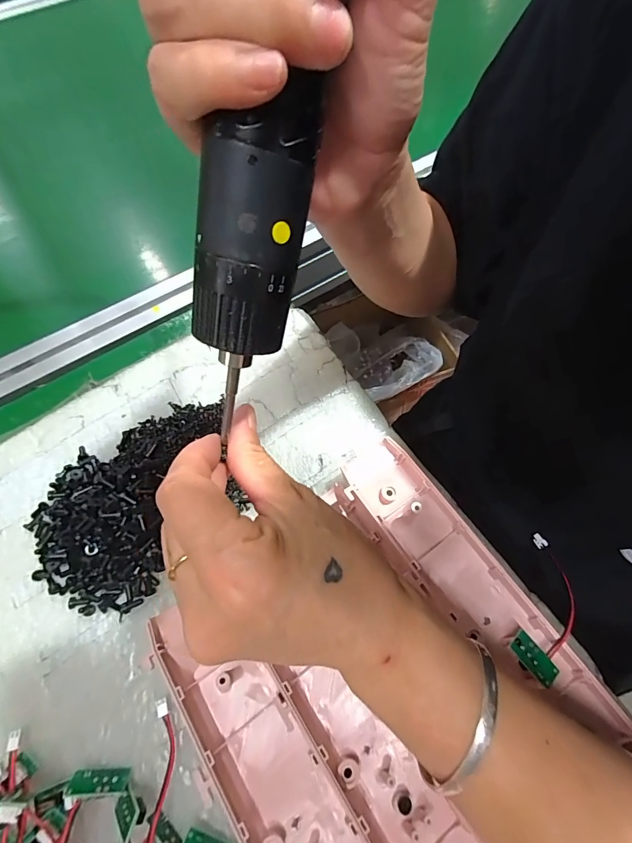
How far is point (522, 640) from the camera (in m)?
0.261
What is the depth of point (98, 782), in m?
0.220
